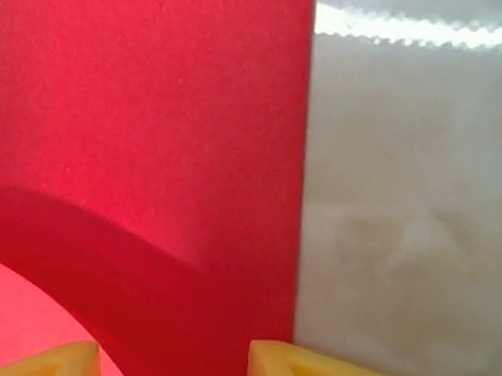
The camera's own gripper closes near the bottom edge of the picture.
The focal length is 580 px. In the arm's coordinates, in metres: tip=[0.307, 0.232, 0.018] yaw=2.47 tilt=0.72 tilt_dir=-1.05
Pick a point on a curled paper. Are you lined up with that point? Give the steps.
Curled paper: at (129, 29)
Where the gripper would land if it went straight down: (201, 350)
Offset right in the image ≈ -0.015 m
Offset up in the image ≈ 0.054 m
Image right, in the arm's axes = (cos(yaw), sin(yaw)) = (cos(2.47), sin(2.47)) = (-0.783, 0.622)
Image up, in the arm's axes = (-sin(yaw), cos(yaw)) = (-0.622, -0.783)
Move = offset right × image right + offset up × image up = -0.015 × (-0.783, 0.622) + 0.054 × (-0.622, -0.783) = (-0.022, -0.052) m
New position = tip + move = (0.307, 0.232) + (-0.022, -0.052) = (0.285, 0.180) m
Distance to move = √((-0.022)² + (-0.052)²) = 0.056 m
Lined up (within 0.02 m)? 0.056 ≥ 0.02, so no
